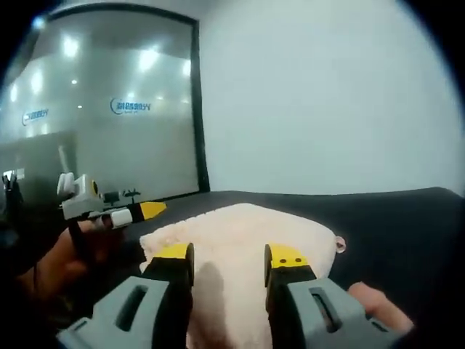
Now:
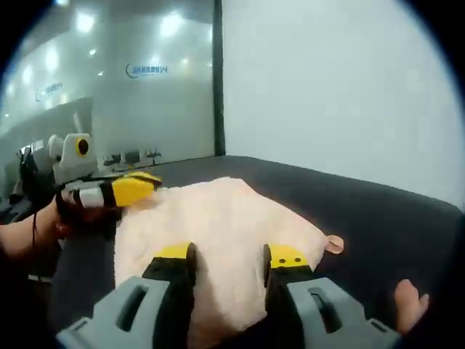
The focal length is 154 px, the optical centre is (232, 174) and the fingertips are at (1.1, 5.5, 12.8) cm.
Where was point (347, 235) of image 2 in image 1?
[349, 233]
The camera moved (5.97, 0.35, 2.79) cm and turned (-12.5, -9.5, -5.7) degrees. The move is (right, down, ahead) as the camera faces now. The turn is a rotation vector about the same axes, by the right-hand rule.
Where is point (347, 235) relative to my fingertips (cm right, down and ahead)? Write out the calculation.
Match in image 1: (349, 233)
Lens distortion: too large to triangulate
Depth by eye ≈ 14.5 cm
Right of the camera ≈ 14.8 cm
Down from the camera ≈ 7.8 cm
Offset = (right, down, depth) − fingertips = (14.8, 7.8, 14.5) − (1.1, 5.5, 12.8) = (13.7, 2.3, 1.7) cm
Between the fingers? no
